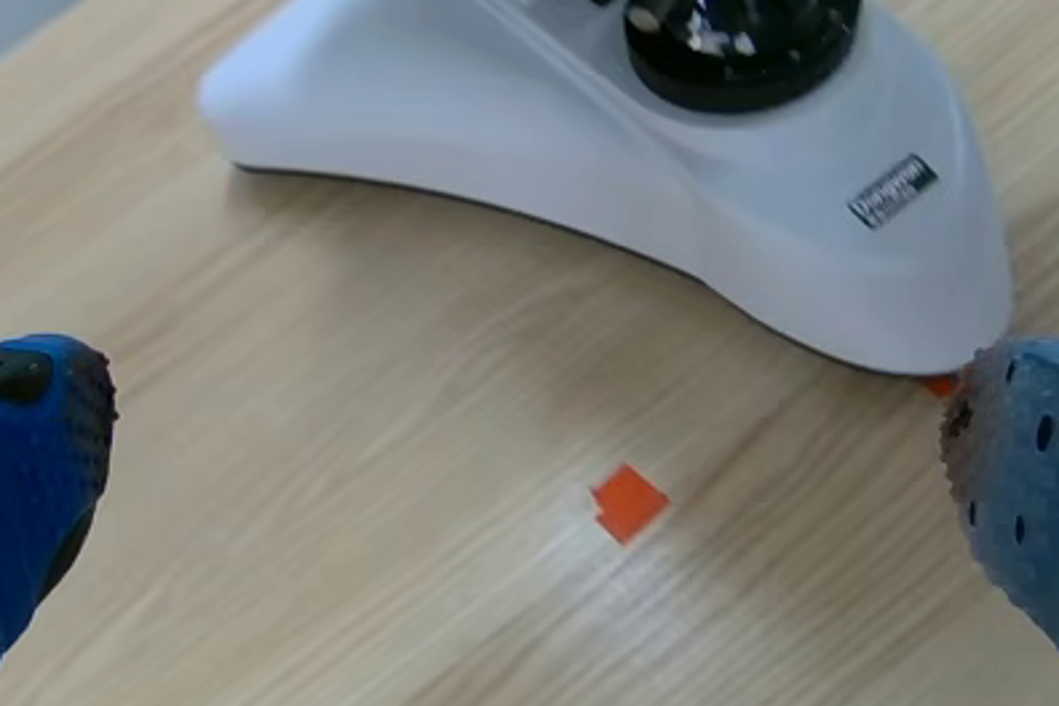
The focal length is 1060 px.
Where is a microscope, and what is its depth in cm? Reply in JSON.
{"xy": [592, 33], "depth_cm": 31.4}
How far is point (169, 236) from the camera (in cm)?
42.6
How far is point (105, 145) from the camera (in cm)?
46.3
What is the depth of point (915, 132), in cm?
28.5
